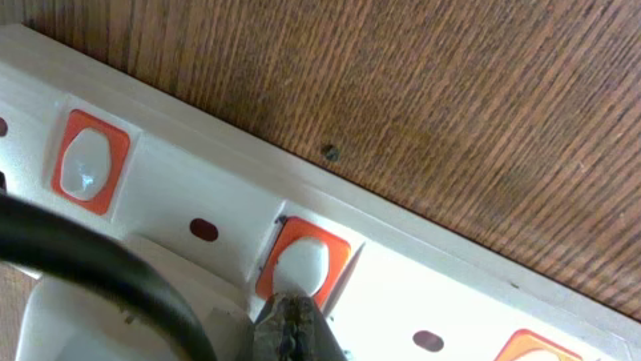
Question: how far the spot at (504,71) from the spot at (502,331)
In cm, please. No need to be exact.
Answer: roughly 5cm

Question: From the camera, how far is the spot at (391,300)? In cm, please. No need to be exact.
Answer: roughly 9cm

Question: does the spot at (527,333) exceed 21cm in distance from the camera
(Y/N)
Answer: N

